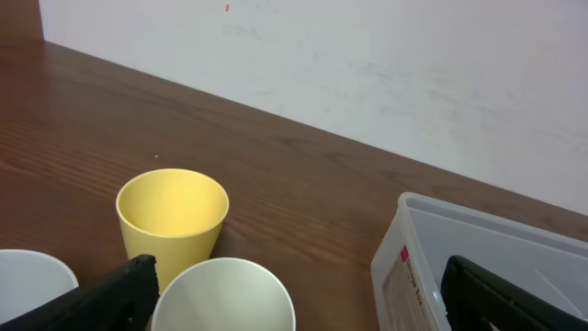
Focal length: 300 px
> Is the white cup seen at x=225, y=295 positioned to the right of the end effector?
No.
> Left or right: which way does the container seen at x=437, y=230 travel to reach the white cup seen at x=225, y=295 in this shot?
Left.
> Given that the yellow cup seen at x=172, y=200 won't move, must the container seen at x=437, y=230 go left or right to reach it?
Left.
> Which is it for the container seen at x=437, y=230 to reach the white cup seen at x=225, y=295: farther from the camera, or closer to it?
Closer.
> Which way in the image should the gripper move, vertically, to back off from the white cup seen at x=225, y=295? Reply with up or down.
Up.
